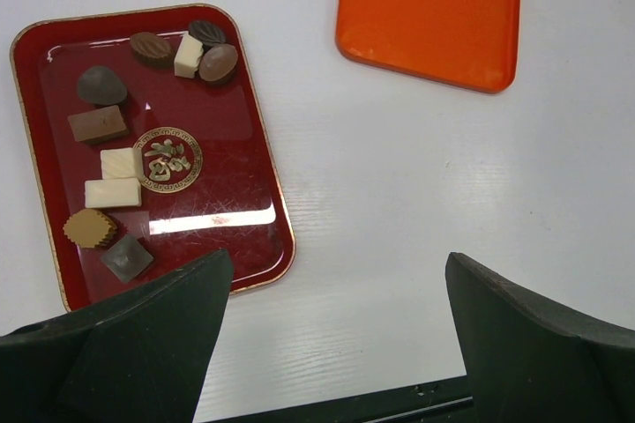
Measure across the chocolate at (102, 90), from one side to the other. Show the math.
Actual span ≈ 3.0 cm
Edge pixels: (102, 66), (102, 105)
Apparent span = 105 − 66 = 39 px
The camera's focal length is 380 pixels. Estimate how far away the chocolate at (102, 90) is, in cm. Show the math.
Distance from the camera = focal length × actual span ÷ apparent span = 380 × 3.0 ÷ 39 = 29.2 cm
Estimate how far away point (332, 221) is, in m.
0.334
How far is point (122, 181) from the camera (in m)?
0.285
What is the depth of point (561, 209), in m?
0.385
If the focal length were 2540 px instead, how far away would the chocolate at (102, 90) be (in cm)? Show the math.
Distance from the camera = focal length × actual span ÷ apparent span = 2540 × 3.0 ÷ 39 = 195.4 cm
